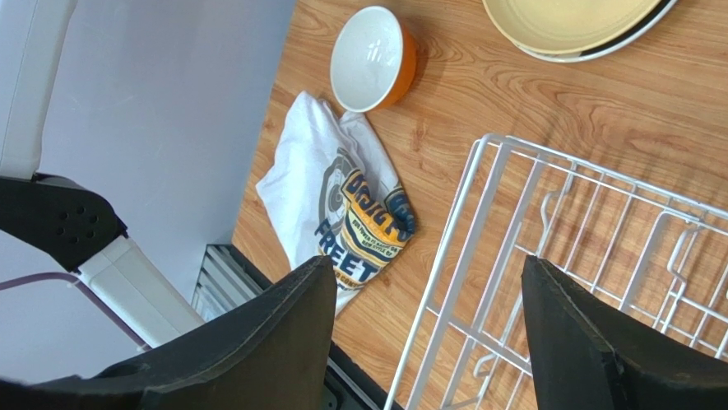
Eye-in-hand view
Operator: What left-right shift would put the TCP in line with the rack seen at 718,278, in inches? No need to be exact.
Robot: For the rack seen at 718,278: 8 inches to the right.
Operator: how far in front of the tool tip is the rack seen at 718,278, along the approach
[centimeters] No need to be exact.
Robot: 13 centimeters or so.
